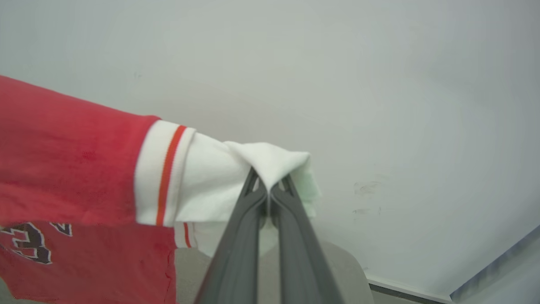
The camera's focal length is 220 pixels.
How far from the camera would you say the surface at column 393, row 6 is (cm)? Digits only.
43.8
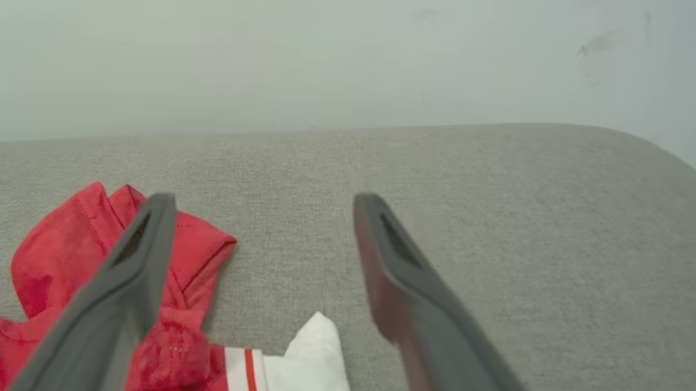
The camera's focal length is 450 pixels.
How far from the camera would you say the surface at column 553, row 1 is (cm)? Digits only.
55.6
